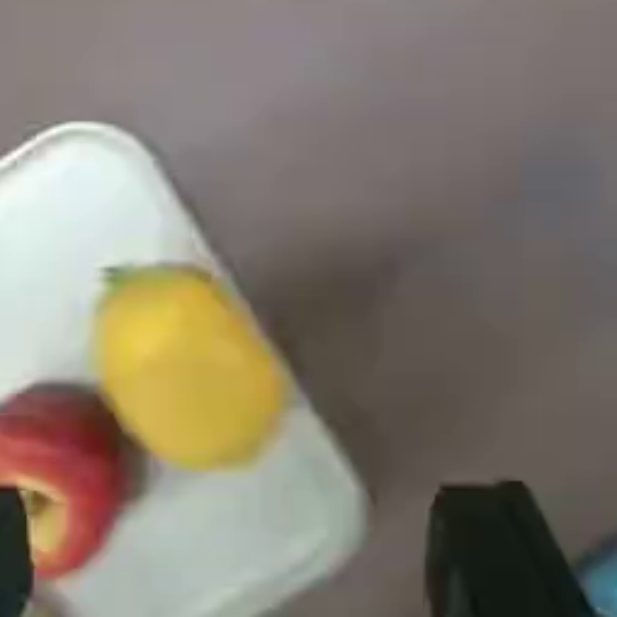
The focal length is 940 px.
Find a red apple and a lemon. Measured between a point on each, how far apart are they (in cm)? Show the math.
Red apple: pixel (47, 470), depth ≈ 34.8 cm
Lemon: pixel (190, 368), depth ≈ 34.6 cm
Gap in the image plane ≈ 6.6 cm
Depth gap = 34.8 − 34.6 = 0.2 cm
Straight-line distance = √(gap in the image plane² + depth gap²) = √(6.6² + 0.2²) = 6.6 cm
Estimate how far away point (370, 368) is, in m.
0.406
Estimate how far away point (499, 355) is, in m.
0.407
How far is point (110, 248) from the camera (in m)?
0.396
